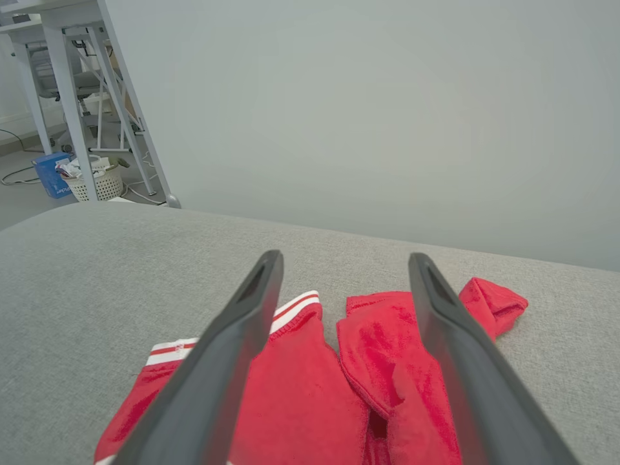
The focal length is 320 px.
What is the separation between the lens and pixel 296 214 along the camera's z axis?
0.75m

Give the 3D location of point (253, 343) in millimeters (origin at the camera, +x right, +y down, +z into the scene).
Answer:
(-14, 29, 83)

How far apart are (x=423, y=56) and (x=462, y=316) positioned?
501 millimetres

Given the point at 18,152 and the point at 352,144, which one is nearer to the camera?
the point at 352,144

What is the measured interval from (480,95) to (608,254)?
1.106ft

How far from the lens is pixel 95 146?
2458 millimetres

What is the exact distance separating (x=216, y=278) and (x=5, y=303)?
24.6 centimetres

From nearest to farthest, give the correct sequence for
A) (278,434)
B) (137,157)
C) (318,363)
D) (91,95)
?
(278,434) < (318,363) < (137,157) < (91,95)

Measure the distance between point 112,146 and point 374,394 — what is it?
2777 millimetres

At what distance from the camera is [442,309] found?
0.08m

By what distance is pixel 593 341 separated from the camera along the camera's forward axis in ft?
0.84

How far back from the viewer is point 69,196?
169.7cm

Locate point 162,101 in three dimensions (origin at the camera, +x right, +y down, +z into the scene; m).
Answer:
(-0.343, -0.306, 0.761)

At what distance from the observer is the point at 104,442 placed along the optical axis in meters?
0.20

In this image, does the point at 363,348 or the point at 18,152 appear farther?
the point at 18,152

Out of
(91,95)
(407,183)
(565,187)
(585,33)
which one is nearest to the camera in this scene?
(585,33)

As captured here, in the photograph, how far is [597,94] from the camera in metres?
0.39

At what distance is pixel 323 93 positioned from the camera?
0.57 m

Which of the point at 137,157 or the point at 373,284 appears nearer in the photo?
the point at 373,284

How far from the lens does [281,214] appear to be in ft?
2.52

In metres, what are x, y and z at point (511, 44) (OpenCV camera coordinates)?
(0.276, -0.258, 0.407)

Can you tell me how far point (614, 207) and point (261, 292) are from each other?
599 millimetres

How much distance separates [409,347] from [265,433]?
111 millimetres
